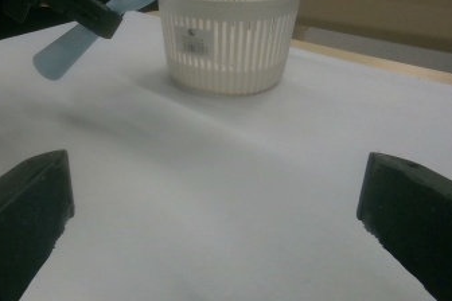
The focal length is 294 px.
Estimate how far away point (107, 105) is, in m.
0.33
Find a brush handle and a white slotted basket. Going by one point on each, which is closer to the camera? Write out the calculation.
Brush handle: at (70, 50), depth ≈ 27.0 cm
White slotted basket: at (230, 35), depth ≈ 29.8 cm
Comparison: 27.0 < 29.8
Answer: brush handle
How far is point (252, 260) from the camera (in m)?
0.17
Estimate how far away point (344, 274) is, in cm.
16.4
